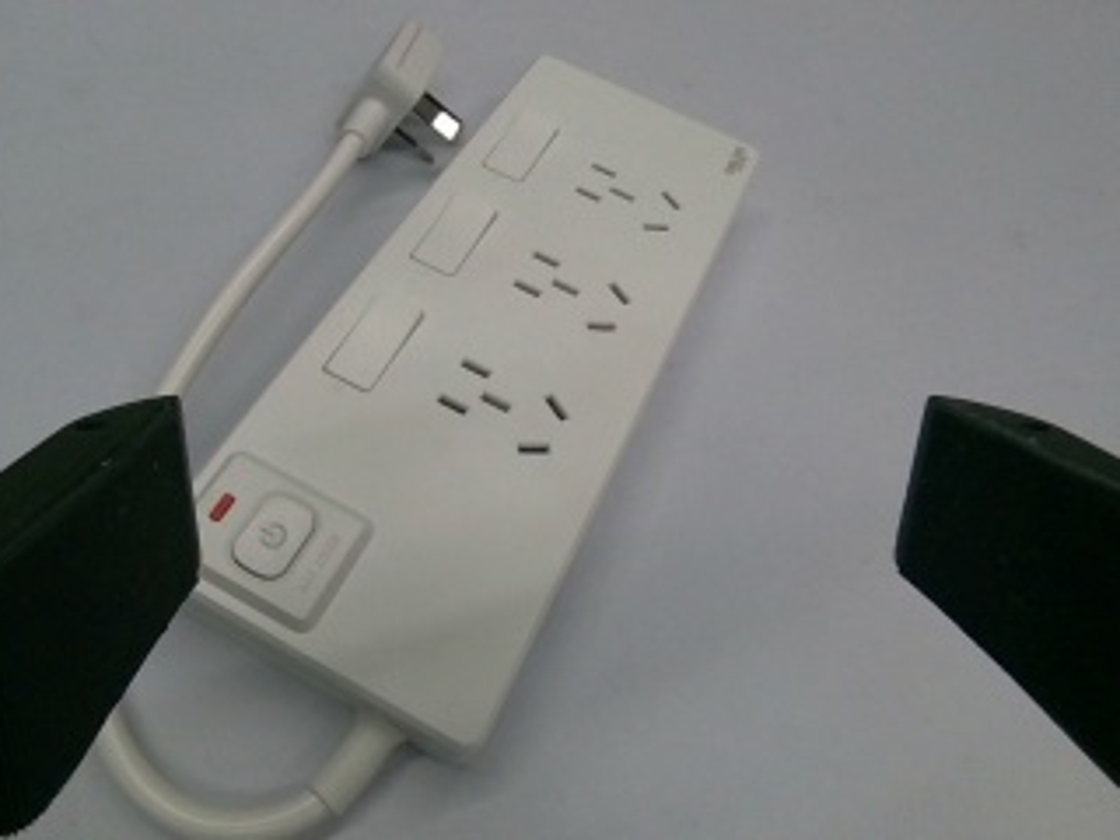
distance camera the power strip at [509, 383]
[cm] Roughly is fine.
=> 20 cm
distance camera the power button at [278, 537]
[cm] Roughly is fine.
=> 17 cm
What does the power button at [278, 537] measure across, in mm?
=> 13 mm
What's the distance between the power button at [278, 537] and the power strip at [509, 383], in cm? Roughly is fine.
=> 7 cm
